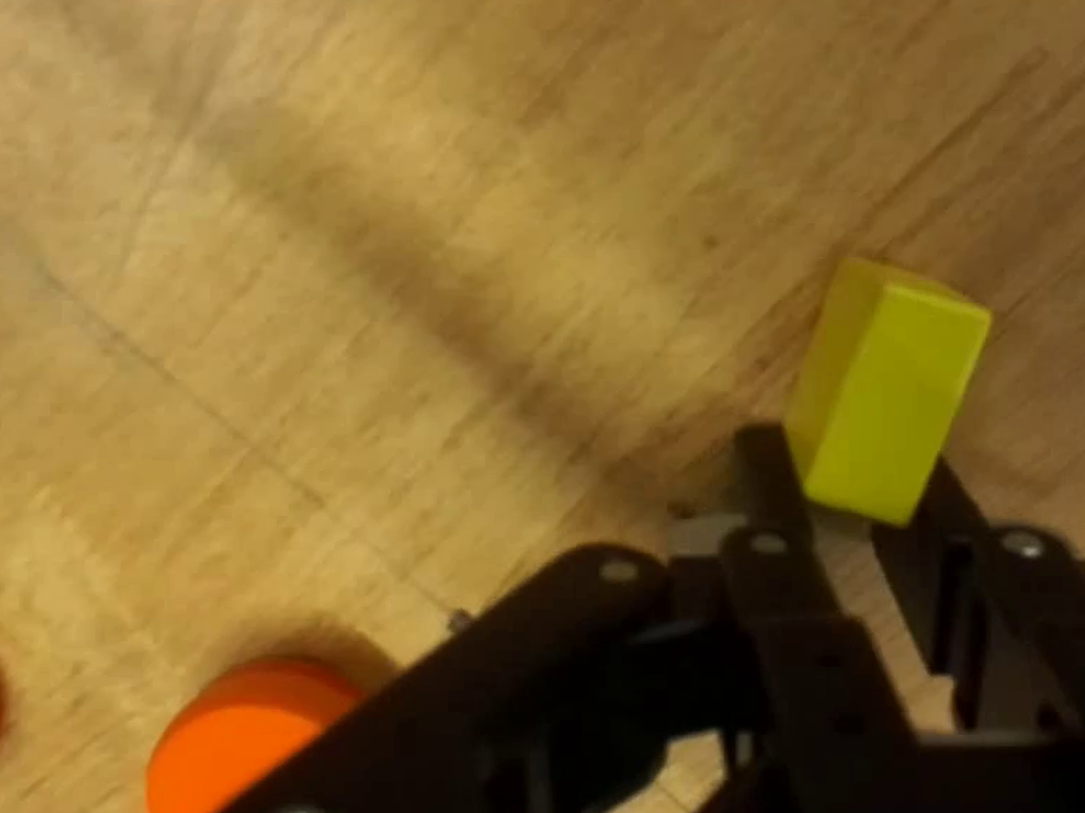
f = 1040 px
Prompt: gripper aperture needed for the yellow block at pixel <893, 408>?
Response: Roughly 0.024 metres.

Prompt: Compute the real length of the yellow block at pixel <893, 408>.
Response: I make the yellow block at pixel <893, 408> about 0.036 metres.

